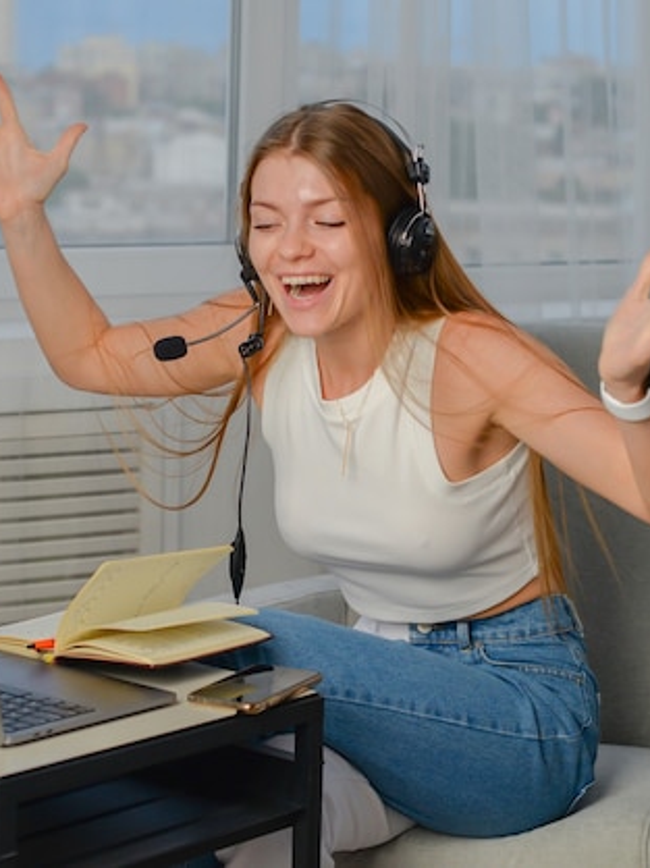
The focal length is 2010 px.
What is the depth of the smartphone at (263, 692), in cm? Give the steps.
Edge pixels: (187, 699), (321, 679)
Real size across the line of sight ≈ 10.5 cm
Size in the image = √((321 − 187)² + (699 − 679)²) = 135 px
Depth = focal length × real size ÷ size in the image = 2010 × 10.5 ÷ 135 = 156.3 cm
